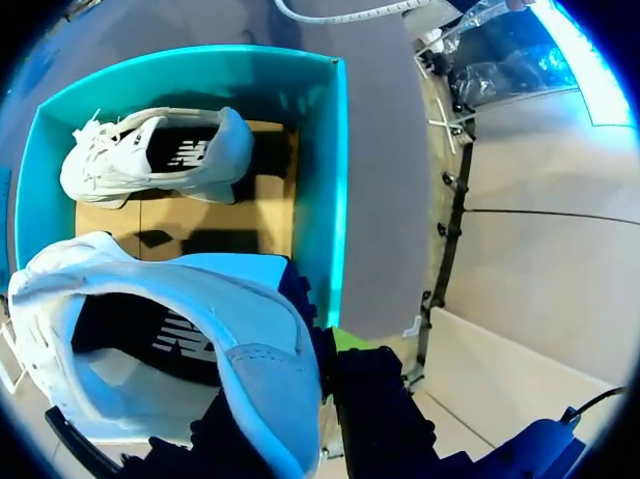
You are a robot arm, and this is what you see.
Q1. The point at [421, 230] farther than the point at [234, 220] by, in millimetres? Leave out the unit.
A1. 95

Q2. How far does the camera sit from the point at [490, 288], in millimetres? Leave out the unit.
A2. 947

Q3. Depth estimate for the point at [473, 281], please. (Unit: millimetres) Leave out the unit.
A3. 1083

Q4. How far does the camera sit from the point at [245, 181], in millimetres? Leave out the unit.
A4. 256

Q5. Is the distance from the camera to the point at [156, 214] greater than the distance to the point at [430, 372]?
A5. no

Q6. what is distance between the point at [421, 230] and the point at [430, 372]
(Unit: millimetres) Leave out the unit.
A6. 1464

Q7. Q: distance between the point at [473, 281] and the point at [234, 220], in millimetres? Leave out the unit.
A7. 1359

